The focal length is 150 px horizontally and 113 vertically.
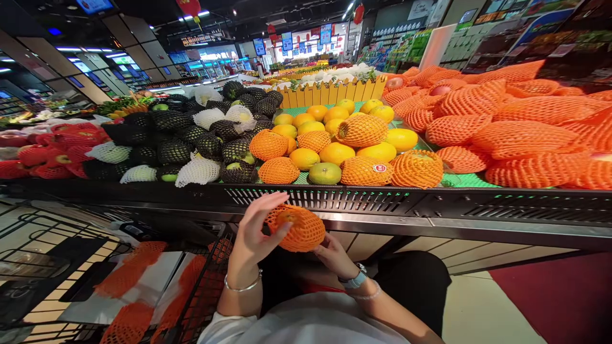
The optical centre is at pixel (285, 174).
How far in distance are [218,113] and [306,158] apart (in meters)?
0.366

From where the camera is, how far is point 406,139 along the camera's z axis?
1.208 feet

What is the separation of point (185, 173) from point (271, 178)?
21.8 centimetres

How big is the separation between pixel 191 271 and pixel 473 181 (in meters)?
0.924

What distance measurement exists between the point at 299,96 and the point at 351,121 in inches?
20.52

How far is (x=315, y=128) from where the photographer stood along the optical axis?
0.474 m

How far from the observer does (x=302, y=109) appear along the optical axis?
0.592 meters

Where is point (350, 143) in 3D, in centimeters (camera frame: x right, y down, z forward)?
(14.7, -9.3, 34.3)

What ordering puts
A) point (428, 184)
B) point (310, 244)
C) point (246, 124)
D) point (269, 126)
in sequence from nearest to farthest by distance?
point (310, 244) < point (428, 184) < point (246, 124) < point (269, 126)

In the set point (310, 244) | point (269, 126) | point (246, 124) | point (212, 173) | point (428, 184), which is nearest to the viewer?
point (310, 244)

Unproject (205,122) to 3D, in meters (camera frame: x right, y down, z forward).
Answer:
(-0.248, -0.211, 0.465)

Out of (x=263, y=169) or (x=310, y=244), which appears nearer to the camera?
(x=310, y=244)

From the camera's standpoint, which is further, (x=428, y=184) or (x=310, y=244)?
(x=428, y=184)

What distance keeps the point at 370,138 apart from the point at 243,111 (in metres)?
0.394

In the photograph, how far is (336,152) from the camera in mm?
362

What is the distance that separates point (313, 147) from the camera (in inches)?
15.98

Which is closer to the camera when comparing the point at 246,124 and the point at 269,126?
the point at 246,124

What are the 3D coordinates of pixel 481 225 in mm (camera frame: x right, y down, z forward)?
(462, 161, 355)

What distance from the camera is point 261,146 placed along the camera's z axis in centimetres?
34.9

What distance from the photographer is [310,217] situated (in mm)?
249

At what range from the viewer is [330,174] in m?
0.314

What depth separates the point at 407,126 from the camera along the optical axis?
1.523 feet

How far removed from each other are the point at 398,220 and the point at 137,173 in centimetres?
72.6
